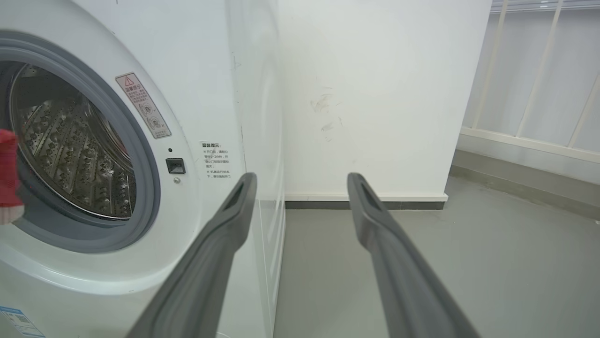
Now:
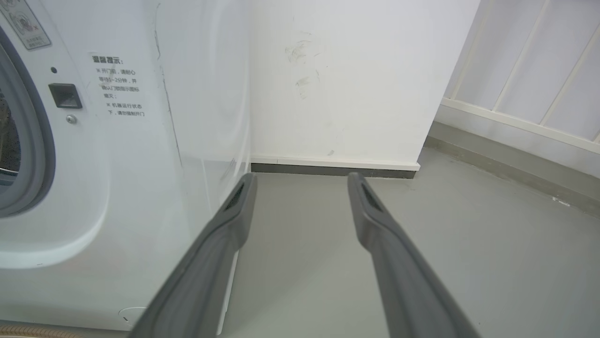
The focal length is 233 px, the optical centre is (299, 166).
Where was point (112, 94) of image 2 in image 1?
[211, 165]
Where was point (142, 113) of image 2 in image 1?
[229, 176]
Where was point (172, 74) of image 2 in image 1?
[247, 149]
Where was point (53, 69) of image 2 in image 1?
[170, 149]
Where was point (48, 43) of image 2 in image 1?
[169, 134]
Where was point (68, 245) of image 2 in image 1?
[155, 274]
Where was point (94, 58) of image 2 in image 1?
[203, 144]
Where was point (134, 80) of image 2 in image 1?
[226, 156]
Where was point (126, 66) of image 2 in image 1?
[222, 148]
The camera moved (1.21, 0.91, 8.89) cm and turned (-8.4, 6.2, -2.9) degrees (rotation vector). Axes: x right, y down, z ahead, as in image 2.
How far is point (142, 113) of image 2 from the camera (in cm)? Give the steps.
In image 1: (229, 176)
Lens distortion: small
With the camera's turn undone = (229, 176) rotated by (8.4, -6.2, 2.9) degrees = (200, 137)
Disparity in x = 200 - 142 = 58 px
Pixels from centre = 200 - 299 = -99 px
Depth = (focal length * move right - pixels from centre * move ahead) / disparity = (233 * 1.21 - (-99) * 8.89) / 58 = (281.93 - (-880.11)) / 58 = 1162.04 / 58 = 20.0 cm
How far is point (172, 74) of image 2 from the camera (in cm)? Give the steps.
In image 1: (247, 149)
Lens distortion: small
With the camera's turn undone = (247, 149) rotated by (8.4, -6.2, 2.9) degrees = (220, 109)
Disparity in x = 220 - 172 = 48 px
Pixels from centre = 220 - 299 = -79 px
Depth = (focal length * move right - pixels from centre * move ahead) / disparity = (233 * 1.21 - (-79) * 8.89) / 48 = (281.93 - (-702.31)) / 48 = 984.24 / 48 = 20.5 cm
